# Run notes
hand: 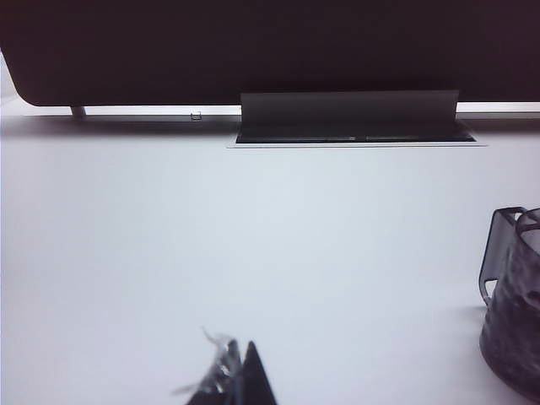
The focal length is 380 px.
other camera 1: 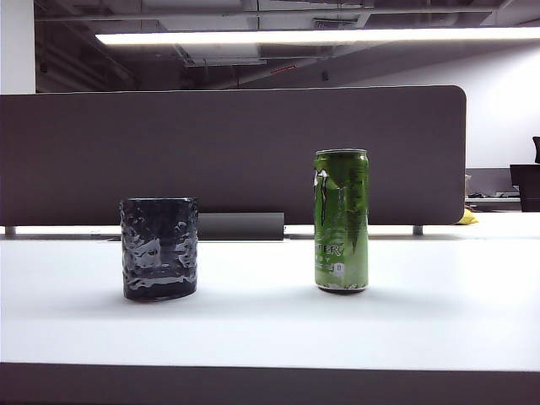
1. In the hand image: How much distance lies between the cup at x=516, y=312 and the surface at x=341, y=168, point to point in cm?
Roughly 32.2 centimeters.
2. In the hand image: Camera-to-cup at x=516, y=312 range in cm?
Depth: 22.5 centimeters.
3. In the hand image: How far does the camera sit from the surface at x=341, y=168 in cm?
52.3 centimeters, roughly.
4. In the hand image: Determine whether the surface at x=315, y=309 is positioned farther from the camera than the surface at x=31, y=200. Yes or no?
No
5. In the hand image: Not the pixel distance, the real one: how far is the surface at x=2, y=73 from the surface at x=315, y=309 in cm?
My estimate is 86.1 centimeters.
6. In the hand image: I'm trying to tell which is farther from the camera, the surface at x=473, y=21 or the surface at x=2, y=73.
The surface at x=2, y=73 lies farther out.
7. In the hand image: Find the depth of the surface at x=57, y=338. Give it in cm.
Around 28.5 centimeters.
